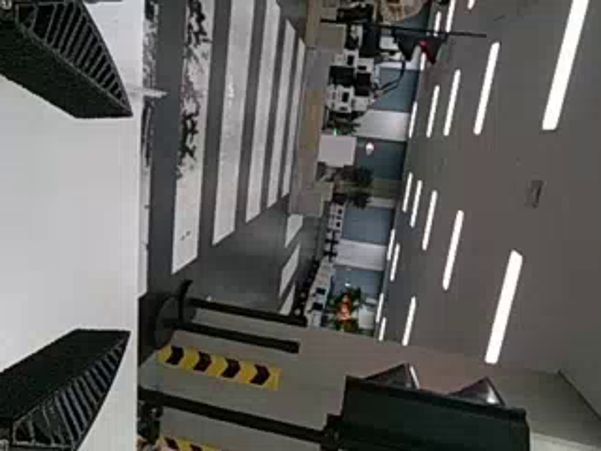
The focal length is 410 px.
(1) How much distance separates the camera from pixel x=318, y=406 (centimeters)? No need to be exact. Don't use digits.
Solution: Two hundred forty-seven centimetres
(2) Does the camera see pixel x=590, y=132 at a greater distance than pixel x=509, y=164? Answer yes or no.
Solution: No
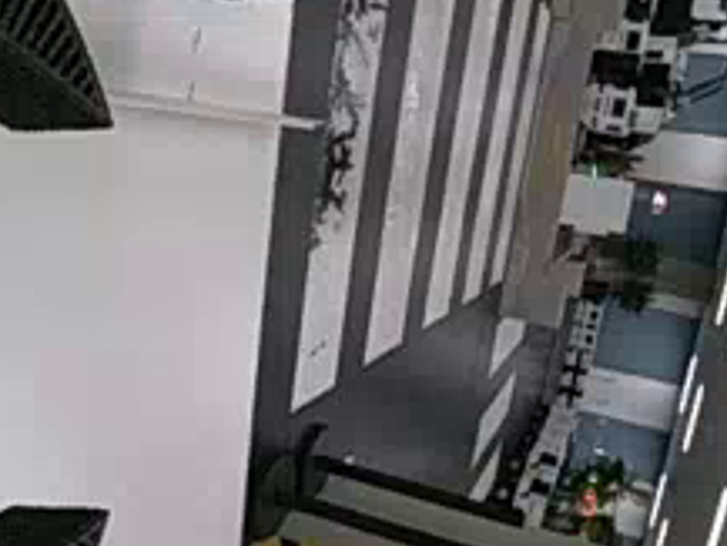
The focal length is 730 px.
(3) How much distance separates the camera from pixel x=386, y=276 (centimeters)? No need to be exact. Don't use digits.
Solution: Three hundred forty-six centimetres
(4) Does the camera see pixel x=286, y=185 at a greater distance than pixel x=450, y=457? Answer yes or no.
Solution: No
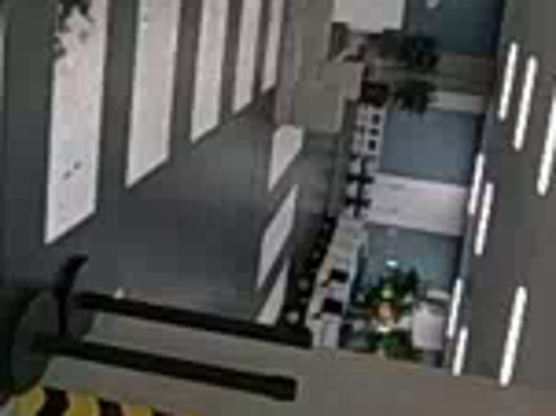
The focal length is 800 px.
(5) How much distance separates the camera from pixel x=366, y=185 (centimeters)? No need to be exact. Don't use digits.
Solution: One thousand two hundred thirteen centimetres
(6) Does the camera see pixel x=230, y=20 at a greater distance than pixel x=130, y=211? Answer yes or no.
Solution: Yes
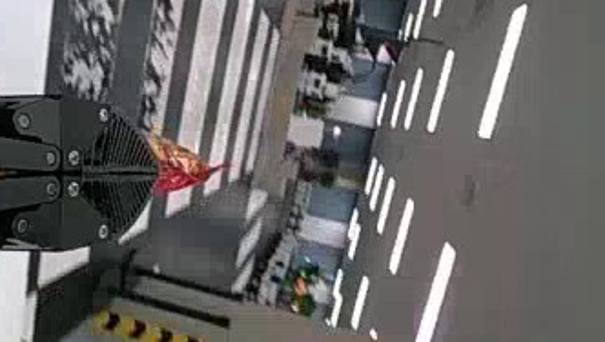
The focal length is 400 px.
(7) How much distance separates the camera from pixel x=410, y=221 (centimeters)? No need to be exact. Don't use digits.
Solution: Six hundred thirty-one centimetres
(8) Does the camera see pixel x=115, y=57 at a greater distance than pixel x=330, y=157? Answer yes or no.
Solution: No
